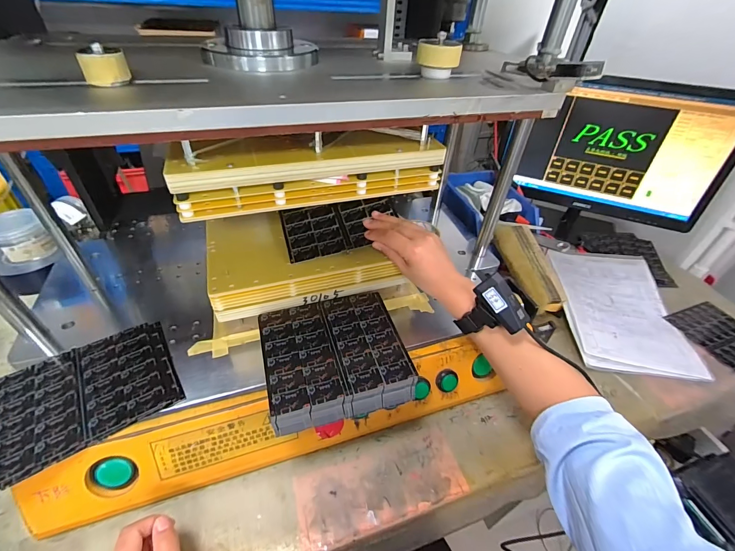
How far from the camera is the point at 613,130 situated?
0.698 m

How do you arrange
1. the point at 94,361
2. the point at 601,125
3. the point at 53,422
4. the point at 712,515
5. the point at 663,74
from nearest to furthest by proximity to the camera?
the point at 53,422, the point at 94,361, the point at 712,515, the point at 601,125, the point at 663,74

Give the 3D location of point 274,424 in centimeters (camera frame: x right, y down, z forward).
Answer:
(-9.8, 15.8, 36.1)

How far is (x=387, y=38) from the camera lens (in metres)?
0.428

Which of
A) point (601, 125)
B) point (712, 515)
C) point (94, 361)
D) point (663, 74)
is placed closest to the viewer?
point (94, 361)

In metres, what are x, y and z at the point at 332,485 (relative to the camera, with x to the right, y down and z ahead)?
(-0.042, 0.255, 0.414)

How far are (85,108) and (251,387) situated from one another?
324 millimetres

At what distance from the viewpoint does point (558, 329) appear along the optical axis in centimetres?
62.5

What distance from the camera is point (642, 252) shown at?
2.539 ft

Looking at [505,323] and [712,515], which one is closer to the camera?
[505,323]

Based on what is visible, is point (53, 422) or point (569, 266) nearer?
point (53, 422)

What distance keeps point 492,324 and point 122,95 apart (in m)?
0.447

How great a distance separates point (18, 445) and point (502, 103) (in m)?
0.604

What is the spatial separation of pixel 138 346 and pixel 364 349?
0.979 feet

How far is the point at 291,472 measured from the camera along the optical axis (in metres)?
0.422

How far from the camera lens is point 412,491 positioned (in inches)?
16.33

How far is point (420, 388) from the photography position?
0.453 metres

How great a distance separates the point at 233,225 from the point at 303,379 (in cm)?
25.6

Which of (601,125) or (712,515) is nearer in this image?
(712,515)

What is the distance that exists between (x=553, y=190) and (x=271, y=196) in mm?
701

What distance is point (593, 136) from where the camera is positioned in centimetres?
72.3

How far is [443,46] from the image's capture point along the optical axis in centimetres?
36.4

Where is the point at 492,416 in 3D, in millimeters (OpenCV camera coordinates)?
(179, 203, 491)
